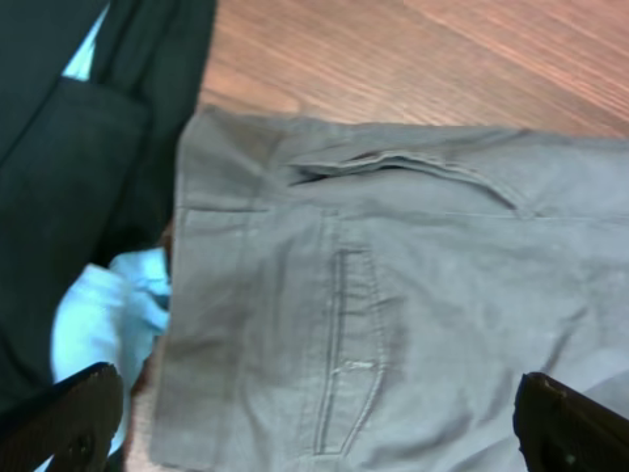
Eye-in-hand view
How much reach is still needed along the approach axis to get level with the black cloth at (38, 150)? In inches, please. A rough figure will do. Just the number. 6
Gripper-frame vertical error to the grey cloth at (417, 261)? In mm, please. down by 67
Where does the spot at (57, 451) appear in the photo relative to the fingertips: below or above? below
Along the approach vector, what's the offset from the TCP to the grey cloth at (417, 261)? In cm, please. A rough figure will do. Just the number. 18
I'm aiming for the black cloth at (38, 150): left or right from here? left
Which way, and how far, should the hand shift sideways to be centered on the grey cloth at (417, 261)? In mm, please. right by 64
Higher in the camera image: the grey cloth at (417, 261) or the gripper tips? the grey cloth at (417, 261)
